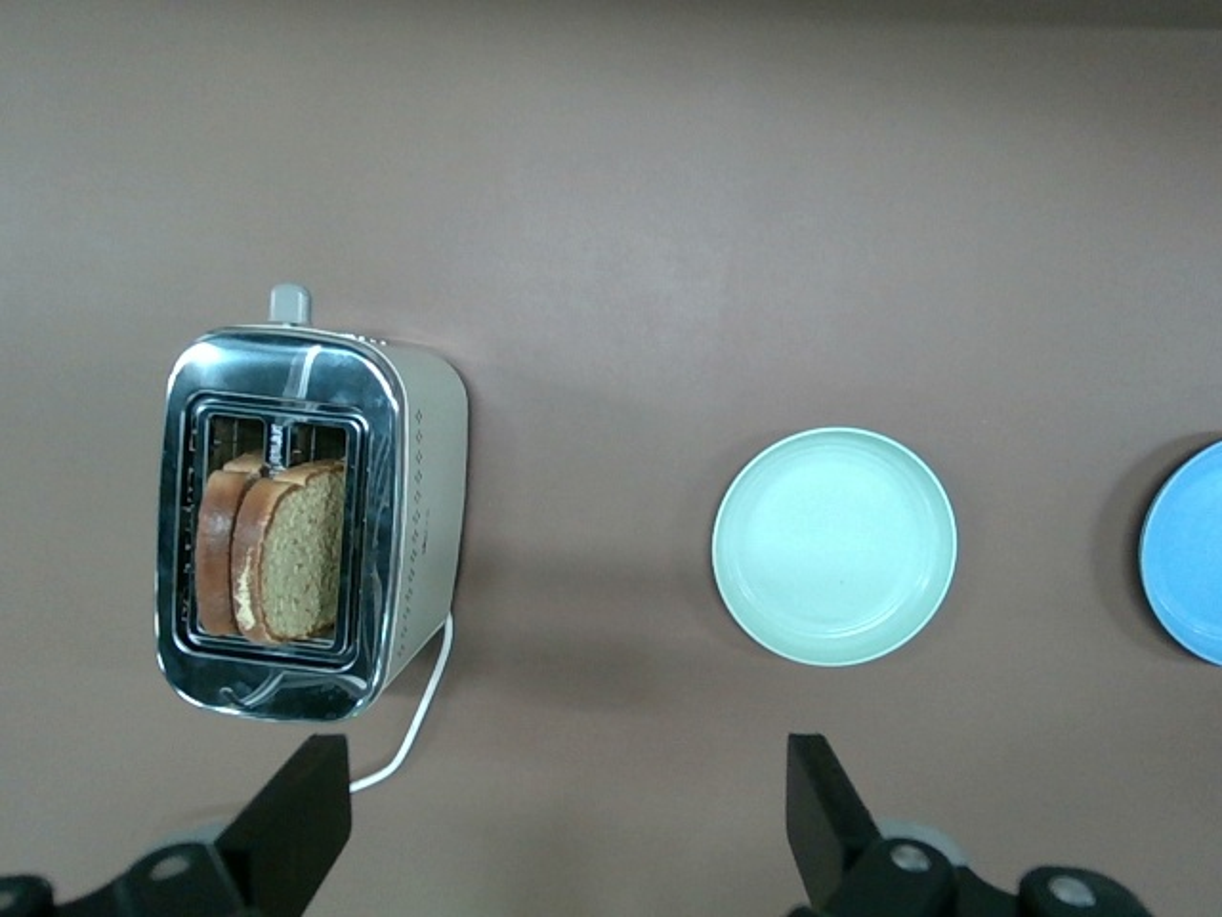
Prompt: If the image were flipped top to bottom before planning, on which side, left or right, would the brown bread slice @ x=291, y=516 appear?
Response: left

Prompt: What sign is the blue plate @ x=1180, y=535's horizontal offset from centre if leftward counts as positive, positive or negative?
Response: negative

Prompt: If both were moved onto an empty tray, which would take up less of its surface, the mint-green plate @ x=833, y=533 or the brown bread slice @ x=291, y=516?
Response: the brown bread slice

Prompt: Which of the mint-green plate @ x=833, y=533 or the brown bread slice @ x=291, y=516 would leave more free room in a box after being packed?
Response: the brown bread slice

